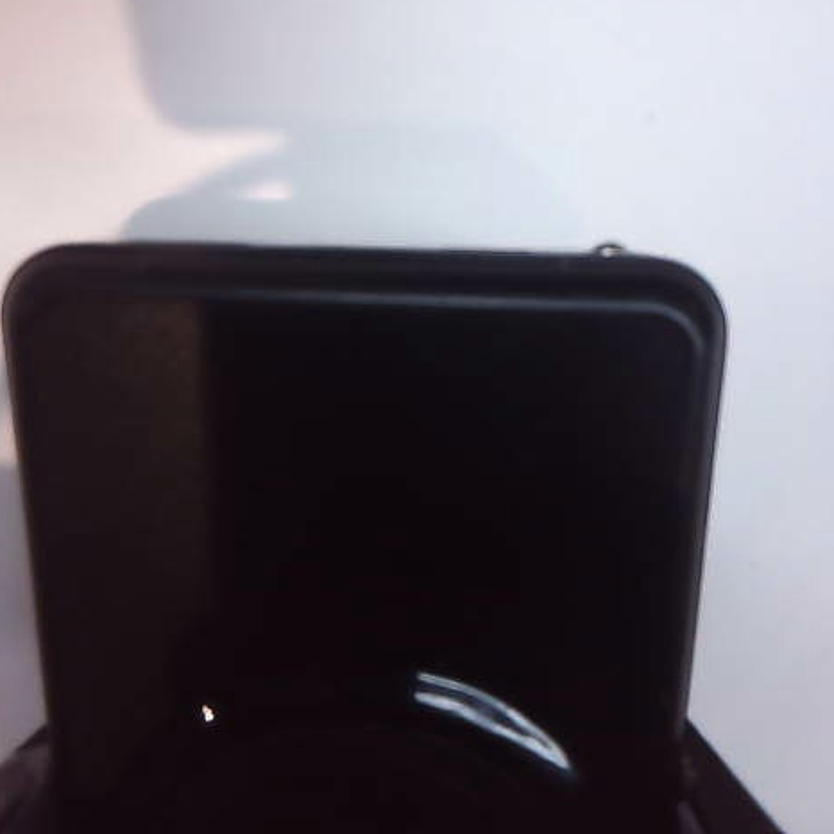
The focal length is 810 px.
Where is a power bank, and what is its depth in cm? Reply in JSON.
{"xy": [365, 514], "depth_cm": 7.7}
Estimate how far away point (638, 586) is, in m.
0.079
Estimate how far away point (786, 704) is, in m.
0.114
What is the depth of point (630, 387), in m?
0.075
